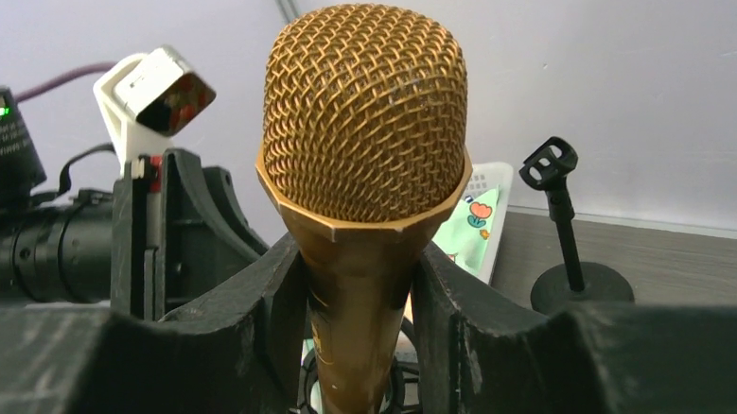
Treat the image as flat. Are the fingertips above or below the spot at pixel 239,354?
Above.

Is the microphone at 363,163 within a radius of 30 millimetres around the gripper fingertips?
No.

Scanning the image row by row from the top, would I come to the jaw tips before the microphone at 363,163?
No.

